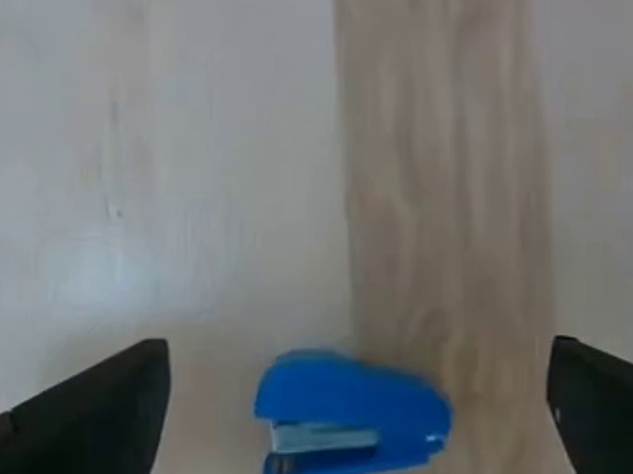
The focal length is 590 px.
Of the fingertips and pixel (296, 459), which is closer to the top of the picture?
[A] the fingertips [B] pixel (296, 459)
A

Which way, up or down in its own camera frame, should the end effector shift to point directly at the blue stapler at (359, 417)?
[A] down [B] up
A

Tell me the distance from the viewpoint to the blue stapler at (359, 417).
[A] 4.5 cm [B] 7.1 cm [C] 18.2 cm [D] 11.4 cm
D

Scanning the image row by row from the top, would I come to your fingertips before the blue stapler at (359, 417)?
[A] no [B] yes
B

